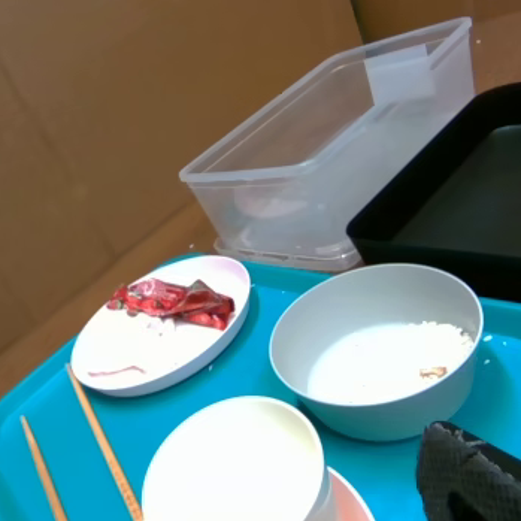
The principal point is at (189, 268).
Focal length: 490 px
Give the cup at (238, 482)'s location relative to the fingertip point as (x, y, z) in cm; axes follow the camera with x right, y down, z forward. (2.1, 5.3, 10.0)
